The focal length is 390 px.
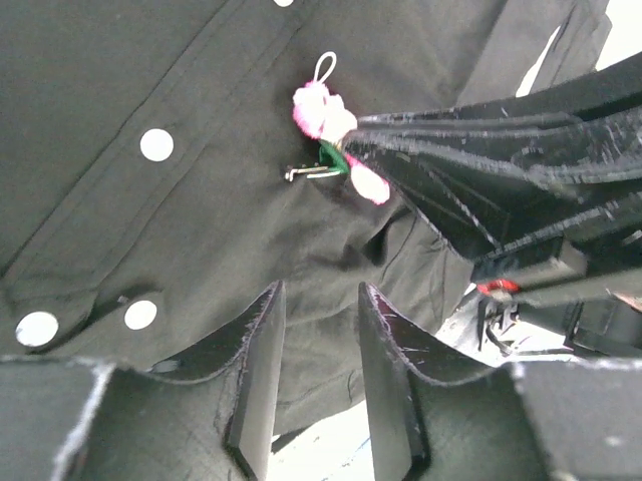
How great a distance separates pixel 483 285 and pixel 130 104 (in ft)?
0.511

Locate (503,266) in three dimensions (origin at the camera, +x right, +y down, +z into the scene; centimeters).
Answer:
(7.1, 0.9, 15.5)

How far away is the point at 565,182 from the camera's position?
0.386 feet

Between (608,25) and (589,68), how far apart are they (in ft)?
0.190

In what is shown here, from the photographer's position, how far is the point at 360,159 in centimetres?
17.6

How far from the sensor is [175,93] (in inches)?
5.88

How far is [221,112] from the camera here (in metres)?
0.164

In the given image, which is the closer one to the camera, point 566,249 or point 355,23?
point 566,249

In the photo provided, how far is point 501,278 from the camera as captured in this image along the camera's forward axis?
0.155m

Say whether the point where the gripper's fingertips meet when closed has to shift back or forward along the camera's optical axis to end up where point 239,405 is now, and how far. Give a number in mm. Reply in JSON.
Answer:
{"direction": "back", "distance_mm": 78}

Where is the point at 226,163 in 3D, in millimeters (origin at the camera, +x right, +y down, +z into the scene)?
(-43, -35, 171)

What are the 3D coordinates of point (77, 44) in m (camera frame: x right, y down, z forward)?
(-0.081, -0.065, 0.127)

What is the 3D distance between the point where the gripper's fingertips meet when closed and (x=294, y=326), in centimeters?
7.6

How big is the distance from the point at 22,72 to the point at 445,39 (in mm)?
242

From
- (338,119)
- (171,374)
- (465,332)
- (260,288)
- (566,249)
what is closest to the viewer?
(171,374)

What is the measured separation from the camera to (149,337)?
0.167 meters

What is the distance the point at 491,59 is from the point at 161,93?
254mm

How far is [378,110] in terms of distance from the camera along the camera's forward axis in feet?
0.777

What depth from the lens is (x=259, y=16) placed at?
16.6 centimetres

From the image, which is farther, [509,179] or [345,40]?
[345,40]

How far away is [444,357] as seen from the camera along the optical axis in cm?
7.9

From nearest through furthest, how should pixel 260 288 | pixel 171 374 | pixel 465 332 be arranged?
pixel 171 374 < pixel 260 288 < pixel 465 332

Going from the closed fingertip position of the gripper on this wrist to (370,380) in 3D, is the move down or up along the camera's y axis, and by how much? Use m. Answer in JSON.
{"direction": "down", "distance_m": 0.019}

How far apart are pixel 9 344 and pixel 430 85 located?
263 millimetres

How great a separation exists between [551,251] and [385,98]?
144mm

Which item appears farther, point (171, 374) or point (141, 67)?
point (141, 67)

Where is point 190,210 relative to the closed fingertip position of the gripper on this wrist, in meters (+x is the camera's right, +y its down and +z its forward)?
(-0.055, -0.032, 0.017)
